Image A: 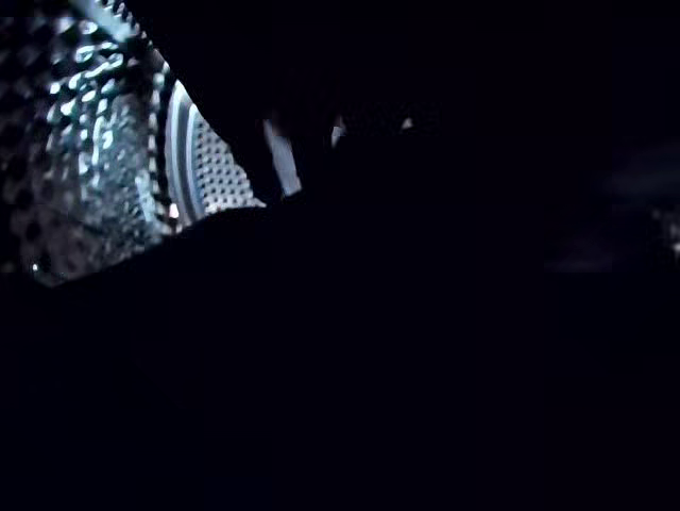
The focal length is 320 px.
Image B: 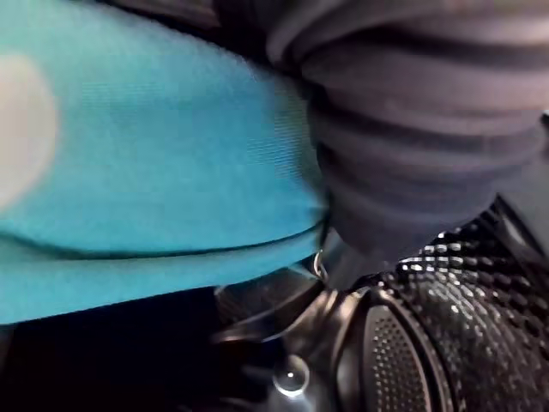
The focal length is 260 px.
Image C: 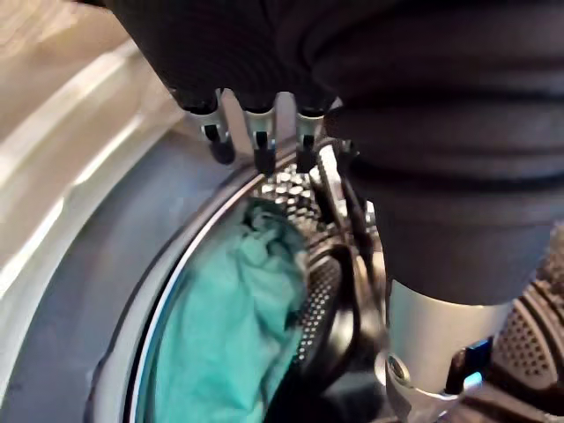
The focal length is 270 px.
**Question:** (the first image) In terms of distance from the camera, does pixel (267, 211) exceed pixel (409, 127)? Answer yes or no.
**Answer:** No.

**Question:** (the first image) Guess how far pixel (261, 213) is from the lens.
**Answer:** It's 71 mm away.

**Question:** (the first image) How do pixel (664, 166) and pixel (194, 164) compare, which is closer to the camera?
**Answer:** Pixel (664, 166), by the look of it.

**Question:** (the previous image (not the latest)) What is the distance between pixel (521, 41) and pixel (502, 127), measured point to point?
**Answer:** Straight line: 27 mm.

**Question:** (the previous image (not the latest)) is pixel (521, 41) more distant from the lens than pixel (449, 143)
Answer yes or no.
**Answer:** No.

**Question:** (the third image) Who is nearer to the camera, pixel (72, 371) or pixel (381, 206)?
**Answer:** Pixel (381, 206) is closer to the camera.

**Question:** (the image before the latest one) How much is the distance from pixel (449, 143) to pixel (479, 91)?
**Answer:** That's roughly 15 mm.

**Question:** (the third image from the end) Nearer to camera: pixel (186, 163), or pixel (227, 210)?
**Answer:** It's pixel (227, 210).

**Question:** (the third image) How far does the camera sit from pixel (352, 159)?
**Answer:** 69 mm from the camera.

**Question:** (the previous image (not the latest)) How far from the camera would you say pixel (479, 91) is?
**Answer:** Close to 60 mm.

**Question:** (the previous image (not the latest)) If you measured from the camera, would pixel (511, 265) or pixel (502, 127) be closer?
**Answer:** I'd say pixel (502, 127).

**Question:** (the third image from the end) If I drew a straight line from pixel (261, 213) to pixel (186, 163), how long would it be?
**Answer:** The distance is about 382 mm.

